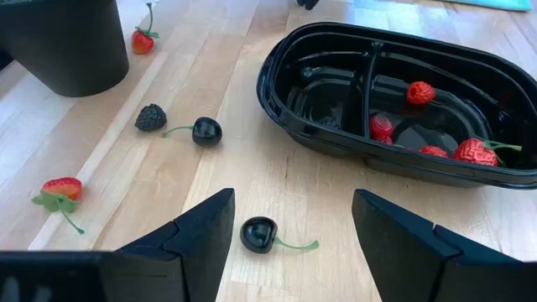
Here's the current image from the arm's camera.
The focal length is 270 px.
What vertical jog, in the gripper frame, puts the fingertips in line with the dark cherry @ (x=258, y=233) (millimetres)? 56 mm down
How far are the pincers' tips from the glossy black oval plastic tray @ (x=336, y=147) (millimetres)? about 102 mm
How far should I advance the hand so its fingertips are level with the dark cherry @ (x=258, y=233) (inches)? about 2.2 in
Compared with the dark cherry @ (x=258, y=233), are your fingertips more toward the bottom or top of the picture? top
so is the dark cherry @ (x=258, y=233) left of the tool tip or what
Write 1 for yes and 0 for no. 1
